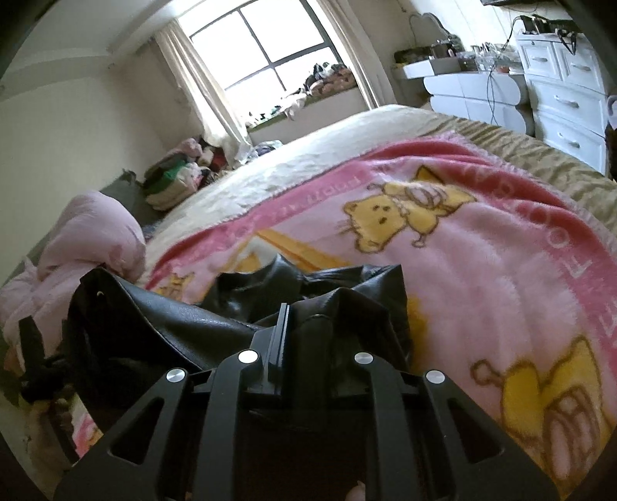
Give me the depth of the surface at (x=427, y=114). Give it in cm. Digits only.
73.8
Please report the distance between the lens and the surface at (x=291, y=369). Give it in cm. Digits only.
8.2
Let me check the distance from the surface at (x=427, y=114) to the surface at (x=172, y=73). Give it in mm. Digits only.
2747
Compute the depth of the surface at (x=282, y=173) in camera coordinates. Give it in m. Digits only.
0.893
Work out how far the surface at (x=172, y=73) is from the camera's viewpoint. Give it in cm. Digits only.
180.0
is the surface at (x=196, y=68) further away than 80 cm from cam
Yes.
